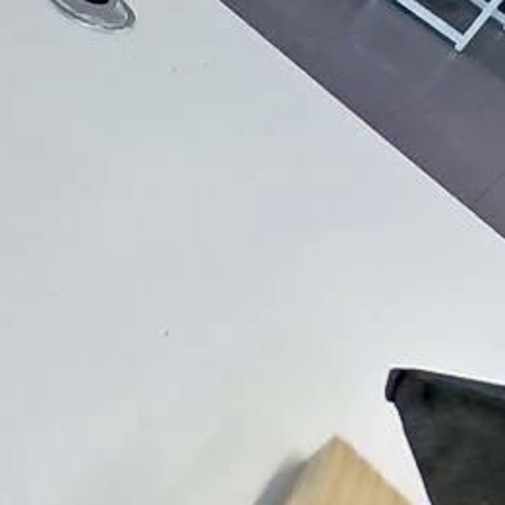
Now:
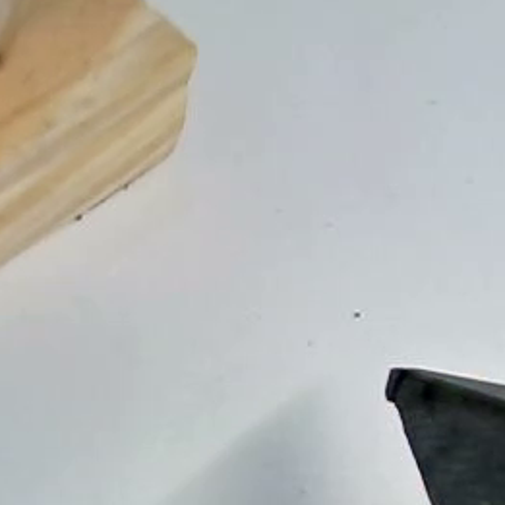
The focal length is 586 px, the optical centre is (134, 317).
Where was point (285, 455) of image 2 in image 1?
[137, 446]
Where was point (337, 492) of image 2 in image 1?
[169, 465]
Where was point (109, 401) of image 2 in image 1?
[27, 422]
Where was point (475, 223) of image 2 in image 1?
[238, 308]
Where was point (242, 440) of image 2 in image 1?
[111, 439]
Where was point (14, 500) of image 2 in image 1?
out of view
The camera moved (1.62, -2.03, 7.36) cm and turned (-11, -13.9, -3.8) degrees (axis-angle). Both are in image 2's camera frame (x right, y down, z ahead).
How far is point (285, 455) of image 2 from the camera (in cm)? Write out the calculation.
Match in image 1: (137, 446)
Lens distortion: small
With the camera's turn undone = (137, 446) rotated by (11, 13.9, 3.8) degrees = (276, 338)
Shift in y = 338 - 455 = -117 px
Pixels from centre = 338 - 317 = 21 px
Depth = (focal length * move down - pixels from centre * move ahead) / shift = (586 * (-2.03) - 21 * 7.36) / (-117) = (-1189.58 - 154.56) / (-117) = -1344.14 / (-117) = 11.5 cm
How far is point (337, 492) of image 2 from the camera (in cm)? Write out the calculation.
Match in image 1: (169, 465)
Lens distortion: small
With the camera's turn undone = (169, 465) rotated by (11, 13.9, 3.8) degrees = (307, 360)
Shift in y = 360 - 492 = -132 px
Pixels from centre = 360 - 317 = 43 px
Depth = (focal length * move down - pixels from centre * move ahead) / shift = (586 * (-2.03) - 43 * 7.36) / (-132) = (-1189.58 - 316.48) / (-132) = -1506.06 / (-132) = 11.4 cm
